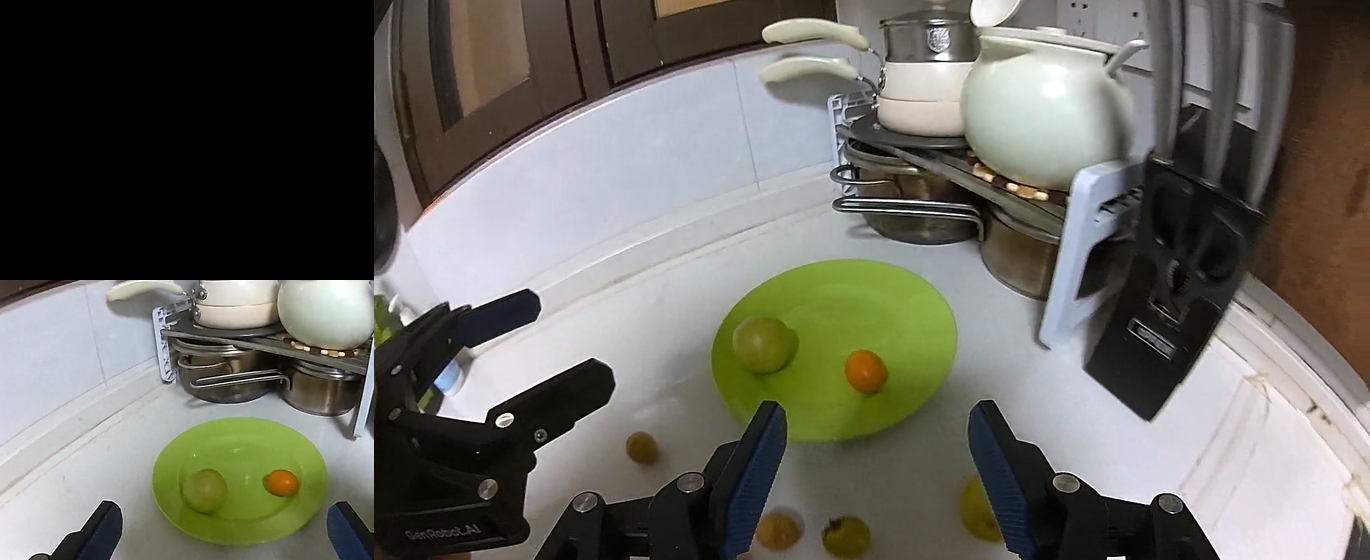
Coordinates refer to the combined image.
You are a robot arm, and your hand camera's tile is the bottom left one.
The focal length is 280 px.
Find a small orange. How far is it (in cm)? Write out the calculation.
Position in the image: (280, 481)
Endpoints: (262, 482), (299, 482)
Size in the image = 299 - 262 = 37 px
Actual size: about 4.3 cm
Depth = focal length * actual size / size in the image = 280 * 4.3 / 37 = 32.5 cm
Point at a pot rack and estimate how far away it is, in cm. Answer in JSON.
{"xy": [264, 342], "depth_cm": 41.5}
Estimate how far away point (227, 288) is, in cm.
41.7
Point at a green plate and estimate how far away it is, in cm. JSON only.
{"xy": [246, 524], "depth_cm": 29.0}
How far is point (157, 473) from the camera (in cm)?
34.6
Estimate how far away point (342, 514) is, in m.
0.095
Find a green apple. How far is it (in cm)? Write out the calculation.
Position in the image: (203, 490)
Endpoints: (185, 501), (225, 482)
Size in the image = sqrt((225 - 185)^2 + (501 - 482)^2) = 44 px
Actual size: about 4.9 cm
Depth = focal length * actual size / size in the image = 280 * 4.9 / 44 = 31.2 cm
